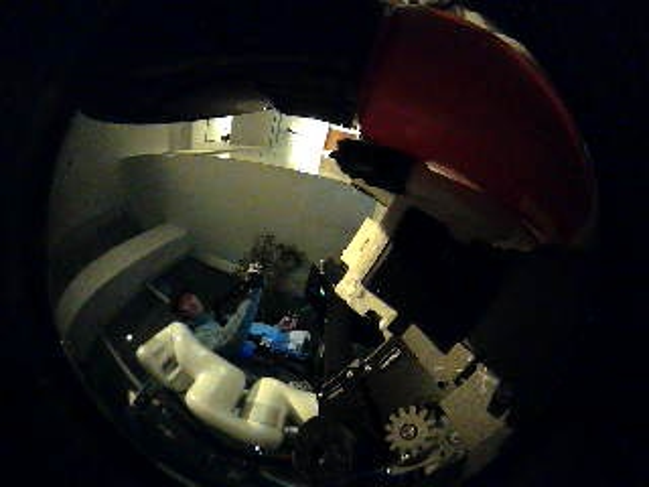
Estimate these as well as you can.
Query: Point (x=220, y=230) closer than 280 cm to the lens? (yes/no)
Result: Yes.
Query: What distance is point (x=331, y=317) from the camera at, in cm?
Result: 59.7 cm.
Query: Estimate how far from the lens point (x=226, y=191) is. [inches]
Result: 73.2 in.
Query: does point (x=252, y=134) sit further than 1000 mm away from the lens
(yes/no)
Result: Yes.
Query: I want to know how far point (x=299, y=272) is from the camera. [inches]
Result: 90.0 in.
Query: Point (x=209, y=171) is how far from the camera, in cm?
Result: 175.0 cm.
